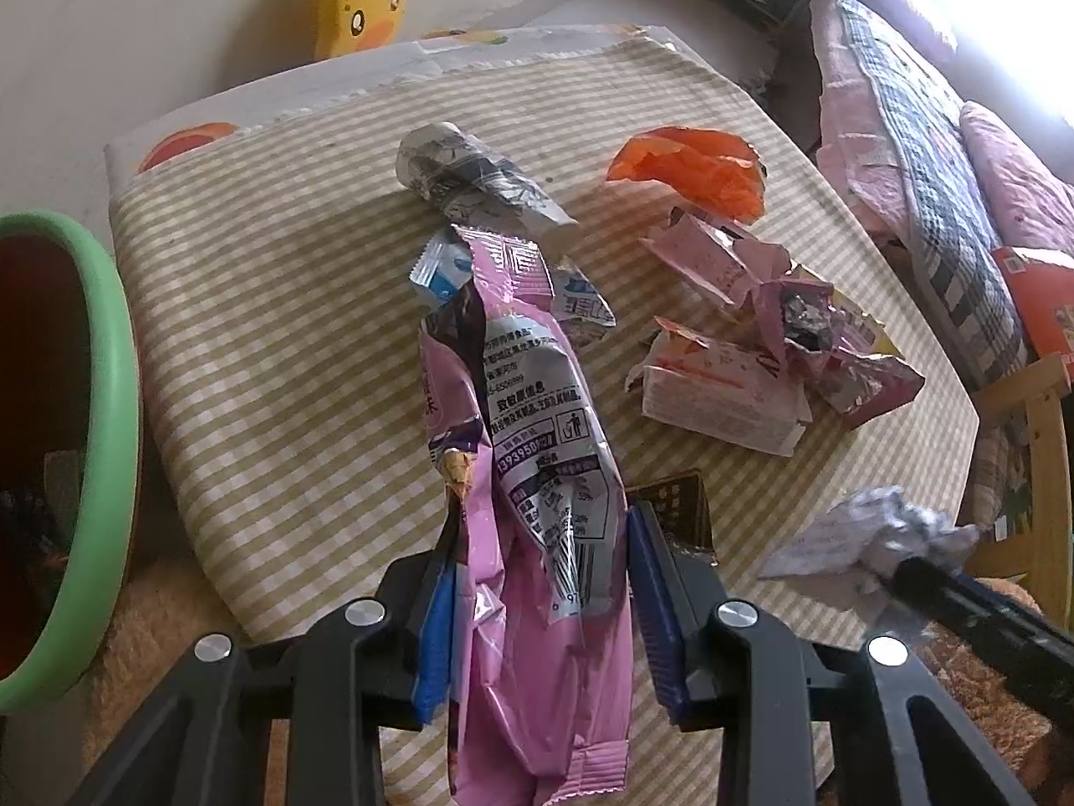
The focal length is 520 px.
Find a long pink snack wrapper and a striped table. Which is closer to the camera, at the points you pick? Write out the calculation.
Long pink snack wrapper: at (529, 496), depth ≈ 11.2 cm
Striped table: at (282, 363), depth ≈ 19.8 cm
Depths: 11.2 < 19.8
Closer: long pink snack wrapper
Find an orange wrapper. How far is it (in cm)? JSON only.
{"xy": [692, 166], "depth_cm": 26.0}
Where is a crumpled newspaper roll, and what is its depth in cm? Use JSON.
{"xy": [469, 176], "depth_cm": 22.0}
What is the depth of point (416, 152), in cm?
22.7
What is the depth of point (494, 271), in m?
0.13
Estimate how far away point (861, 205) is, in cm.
44.8
